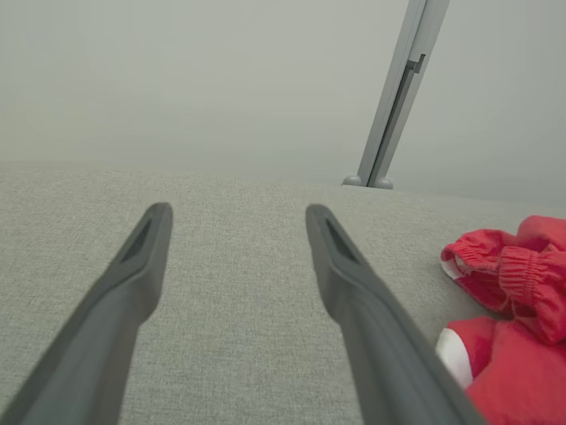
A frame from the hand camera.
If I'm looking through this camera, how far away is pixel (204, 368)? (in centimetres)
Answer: About 22 cm.
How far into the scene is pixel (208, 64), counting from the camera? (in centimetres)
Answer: It's about 64 cm away.
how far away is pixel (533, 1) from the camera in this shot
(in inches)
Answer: 24 in, roughly.
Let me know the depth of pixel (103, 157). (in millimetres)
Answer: The depth is 733 mm.
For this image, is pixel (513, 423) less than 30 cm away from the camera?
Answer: yes
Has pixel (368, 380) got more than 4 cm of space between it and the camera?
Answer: yes
